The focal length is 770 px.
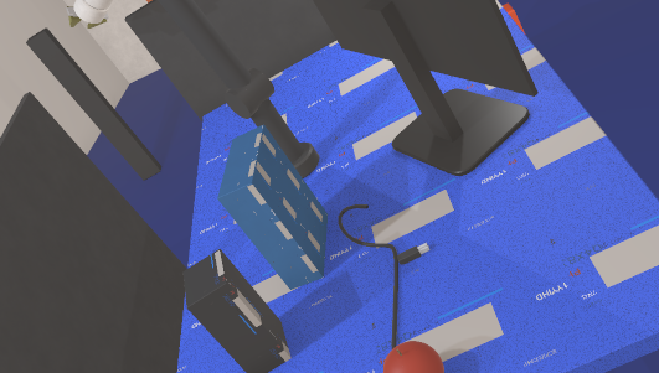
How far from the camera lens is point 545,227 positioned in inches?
41.89

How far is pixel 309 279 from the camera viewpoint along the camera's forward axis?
1.233 m

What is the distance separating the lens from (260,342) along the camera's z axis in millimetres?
1101

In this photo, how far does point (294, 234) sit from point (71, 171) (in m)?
0.950

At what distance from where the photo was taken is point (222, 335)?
1080 millimetres

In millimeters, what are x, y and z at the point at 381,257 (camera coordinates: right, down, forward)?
(80, 109, 1195)

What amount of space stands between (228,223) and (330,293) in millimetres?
385

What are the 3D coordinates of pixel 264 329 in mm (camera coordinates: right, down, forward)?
(-91, 201, 1091)

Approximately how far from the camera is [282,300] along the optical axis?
4.073 ft

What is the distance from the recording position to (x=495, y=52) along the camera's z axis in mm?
1045

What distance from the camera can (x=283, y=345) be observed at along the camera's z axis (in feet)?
3.709

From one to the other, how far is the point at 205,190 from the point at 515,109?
2.312ft

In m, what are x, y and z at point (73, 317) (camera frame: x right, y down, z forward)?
(-0.546, 0.281, 1.642)

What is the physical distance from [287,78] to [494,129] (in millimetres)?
737

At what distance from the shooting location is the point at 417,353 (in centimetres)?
92.2

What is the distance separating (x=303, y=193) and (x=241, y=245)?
0.679 ft

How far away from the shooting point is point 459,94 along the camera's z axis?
1.408m

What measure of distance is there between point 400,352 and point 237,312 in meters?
0.256
